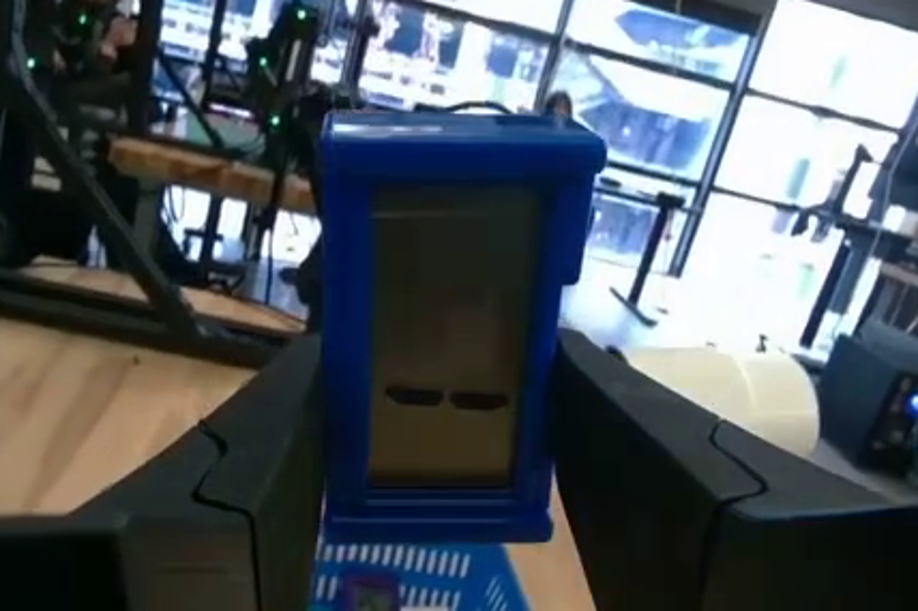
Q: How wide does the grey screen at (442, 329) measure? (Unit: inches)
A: 0.9 inches
